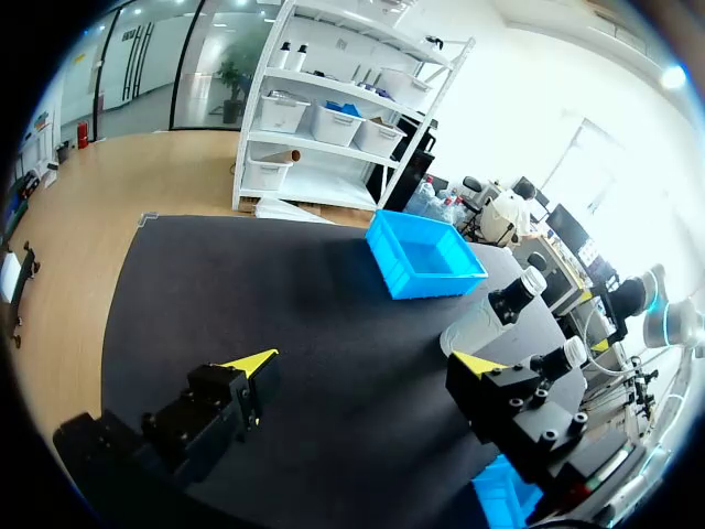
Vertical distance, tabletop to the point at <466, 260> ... 2.2 inches
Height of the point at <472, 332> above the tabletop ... 2.8 inches
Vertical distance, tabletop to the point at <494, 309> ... 4.9 inches
